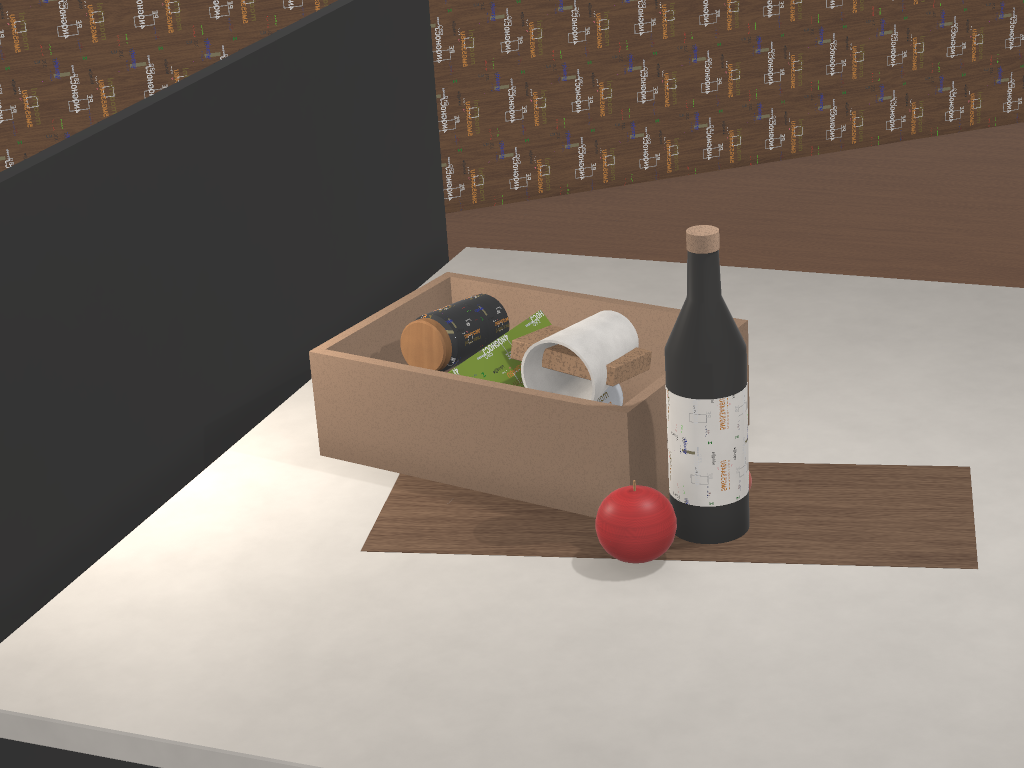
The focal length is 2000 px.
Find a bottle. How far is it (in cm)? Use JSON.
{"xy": [707, 405], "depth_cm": 183.7}
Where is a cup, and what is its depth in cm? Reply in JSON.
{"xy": [591, 347], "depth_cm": 200.5}
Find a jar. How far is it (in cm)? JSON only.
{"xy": [453, 332], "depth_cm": 211.1}
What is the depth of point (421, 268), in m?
2.67
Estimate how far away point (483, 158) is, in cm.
512.5
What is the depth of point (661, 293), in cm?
251.6
